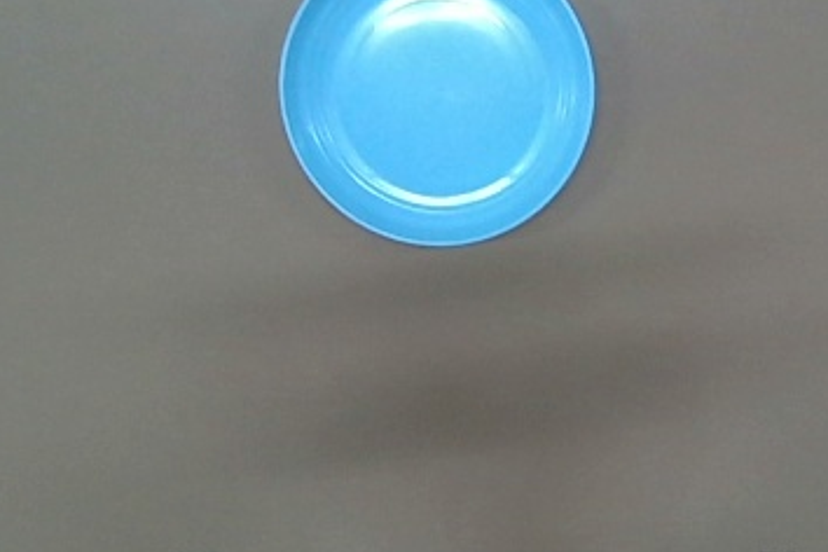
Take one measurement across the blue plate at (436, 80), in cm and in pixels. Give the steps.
Real size ≈ 19.6 cm
Edges: (281, 87), (592, 87)
Apparent size = 592 − 281 = 311 px
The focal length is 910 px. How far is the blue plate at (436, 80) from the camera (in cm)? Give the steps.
Distance = focal length × real size / apparent size = 910 × 19.6 / 311 = 57.4 cm
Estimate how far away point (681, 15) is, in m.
0.597
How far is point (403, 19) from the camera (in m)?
0.578
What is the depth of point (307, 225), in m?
0.607
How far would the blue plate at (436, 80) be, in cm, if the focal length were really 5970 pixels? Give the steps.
Distance = focal length × real size / apparent size = 5970 × 19.6 / 311 = 376.2 cm
